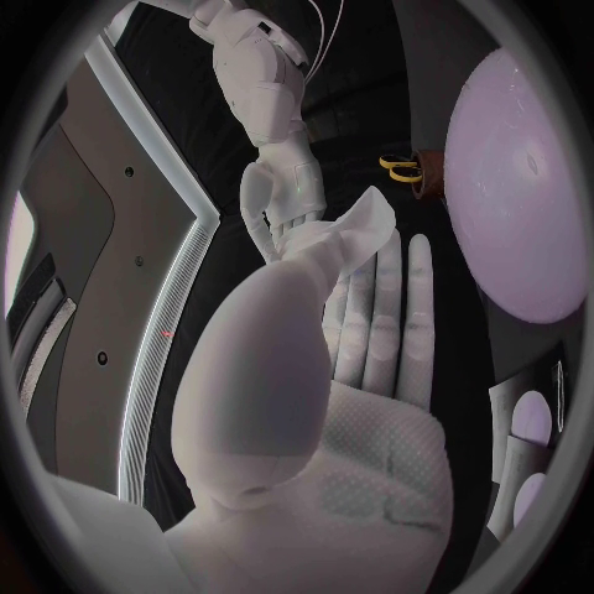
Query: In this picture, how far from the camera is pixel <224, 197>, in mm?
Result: 1414 millimetres
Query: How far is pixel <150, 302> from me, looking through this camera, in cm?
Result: 100.7 centimetres
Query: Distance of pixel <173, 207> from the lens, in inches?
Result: 43.4 inches
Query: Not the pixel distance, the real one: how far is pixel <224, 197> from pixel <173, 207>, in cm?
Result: 48.4 centimetres
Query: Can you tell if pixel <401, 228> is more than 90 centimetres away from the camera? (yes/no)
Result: No
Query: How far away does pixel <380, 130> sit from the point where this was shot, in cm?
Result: 78.3 centimetres
